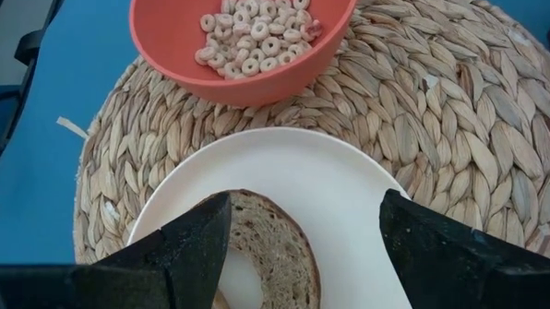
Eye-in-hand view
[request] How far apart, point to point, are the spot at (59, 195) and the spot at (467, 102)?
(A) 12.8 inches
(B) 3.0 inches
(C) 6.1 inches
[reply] A
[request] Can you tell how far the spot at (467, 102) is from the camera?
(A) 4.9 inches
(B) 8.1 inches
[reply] B
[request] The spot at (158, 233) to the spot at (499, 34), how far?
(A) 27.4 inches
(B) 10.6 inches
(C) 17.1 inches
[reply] B
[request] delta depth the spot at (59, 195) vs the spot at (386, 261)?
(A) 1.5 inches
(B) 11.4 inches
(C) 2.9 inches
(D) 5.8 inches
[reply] C
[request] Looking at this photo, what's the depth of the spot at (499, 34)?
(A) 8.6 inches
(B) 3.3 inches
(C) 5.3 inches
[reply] A
